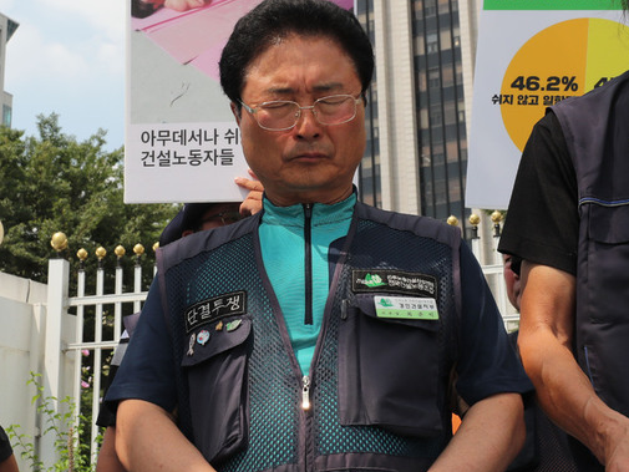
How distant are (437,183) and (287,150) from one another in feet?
162

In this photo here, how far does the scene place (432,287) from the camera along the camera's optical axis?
1.81 m

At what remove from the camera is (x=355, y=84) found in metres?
1.93

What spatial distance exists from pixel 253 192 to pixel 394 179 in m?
48.2

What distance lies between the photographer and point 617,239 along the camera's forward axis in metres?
1.88

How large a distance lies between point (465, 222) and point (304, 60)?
44448 millimetres

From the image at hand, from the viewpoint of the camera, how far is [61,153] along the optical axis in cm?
2506

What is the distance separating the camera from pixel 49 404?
658cm

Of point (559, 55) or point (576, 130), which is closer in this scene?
point (576, 130)

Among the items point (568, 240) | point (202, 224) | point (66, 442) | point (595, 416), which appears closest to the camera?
point (595, 416)

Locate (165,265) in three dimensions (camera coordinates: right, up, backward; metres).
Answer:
(-0.29, -0.06, -1.96)

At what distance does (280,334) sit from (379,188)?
164ft

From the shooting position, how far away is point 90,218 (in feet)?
75.9

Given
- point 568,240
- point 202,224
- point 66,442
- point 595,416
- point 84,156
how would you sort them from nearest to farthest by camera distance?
point 595,416 → point 568,240 → point 202,224 → point 66,442 → point 84,156

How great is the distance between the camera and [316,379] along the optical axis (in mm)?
1713

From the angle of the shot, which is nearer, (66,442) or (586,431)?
(586,431)

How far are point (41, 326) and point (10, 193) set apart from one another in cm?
1827

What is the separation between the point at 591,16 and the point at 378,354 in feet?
8.55

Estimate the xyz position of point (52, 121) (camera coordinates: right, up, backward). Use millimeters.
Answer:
(-6688, 2929, -25639)

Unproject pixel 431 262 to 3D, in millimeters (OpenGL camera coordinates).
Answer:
(213, -48, -1863)

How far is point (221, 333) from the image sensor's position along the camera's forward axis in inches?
70.5

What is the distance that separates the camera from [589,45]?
391 cm
